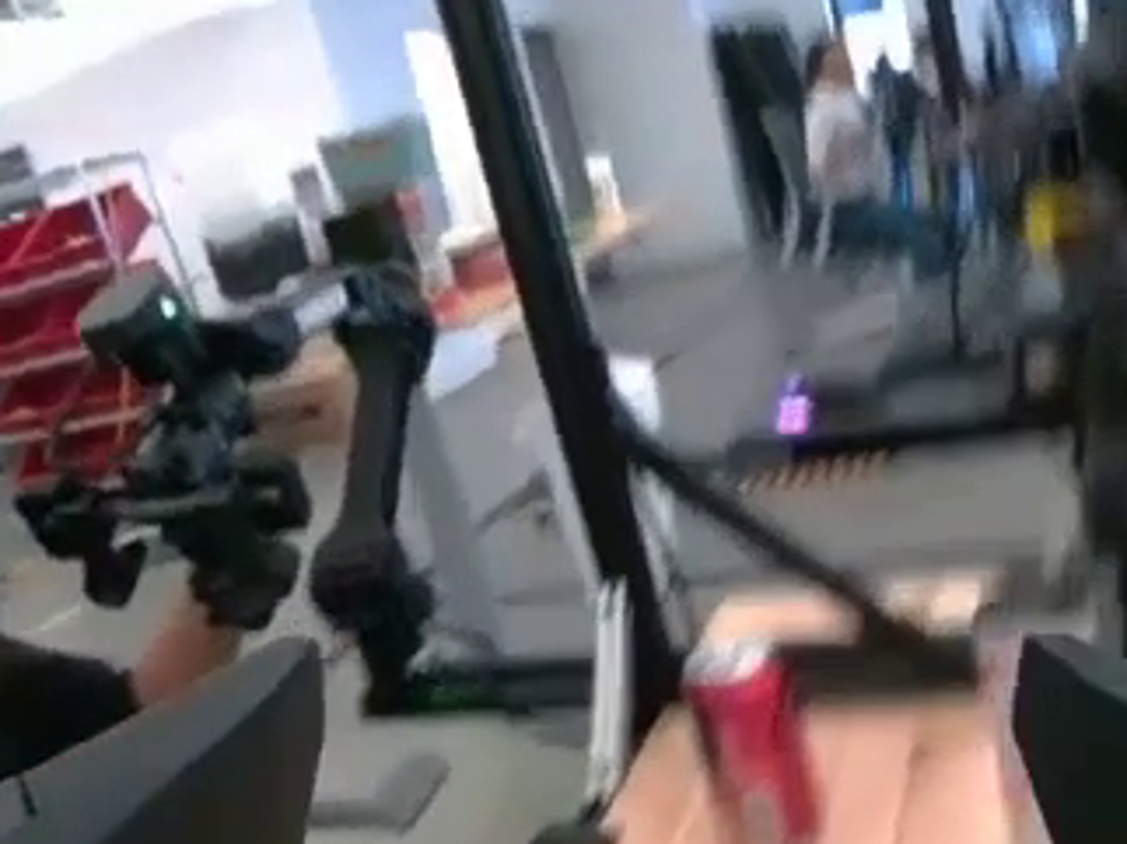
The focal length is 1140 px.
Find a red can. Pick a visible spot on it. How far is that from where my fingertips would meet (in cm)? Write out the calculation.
Where the fingertips would meet: at (685, 678), depth: about 10.9 cm
Red can: at (743, 702), depth: about 63.1 cm
Ahead = object depth - fingertip depth = 63.1 - 10.9 = 52.2 cm
Right of the fingertips: about 8.3 cm
Down from the fingertips: about 10.2 cm
Straight-line distance = sqrt(ahead^2 + right^2 + down^2) = sqrt(52.2^2 + 8.3^2 + 10.2^2) = 53.8 cm
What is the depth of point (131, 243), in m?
3.92
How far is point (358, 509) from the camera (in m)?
0.93
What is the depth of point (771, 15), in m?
4.37
